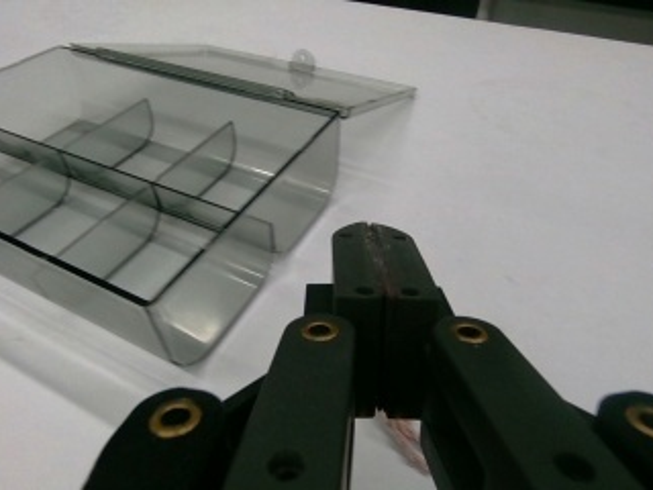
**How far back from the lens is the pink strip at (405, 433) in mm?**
approx. 137 mm

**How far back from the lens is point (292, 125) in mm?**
approx. 215 mm

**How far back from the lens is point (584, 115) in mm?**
approx. 286 mm

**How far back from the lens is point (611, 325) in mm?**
approx. 168 mm

